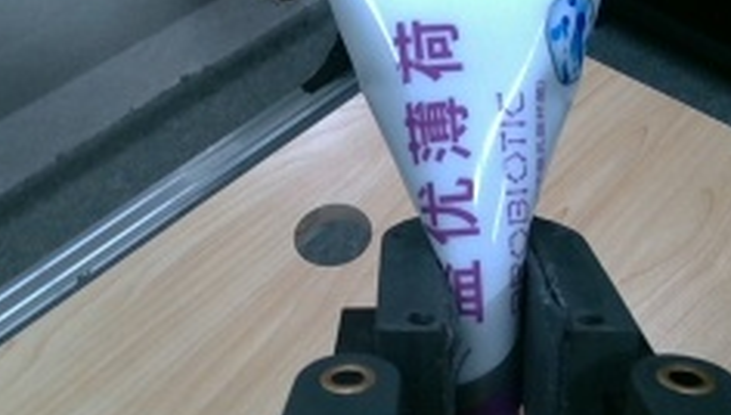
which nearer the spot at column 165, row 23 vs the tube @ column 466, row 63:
The tube @ column 466, row 63.
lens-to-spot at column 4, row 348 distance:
39.5 cm.
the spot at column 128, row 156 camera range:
140.3 cm.
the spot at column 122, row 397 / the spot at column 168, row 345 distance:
3.7 cm.
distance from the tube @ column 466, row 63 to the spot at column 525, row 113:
1.0 cm.
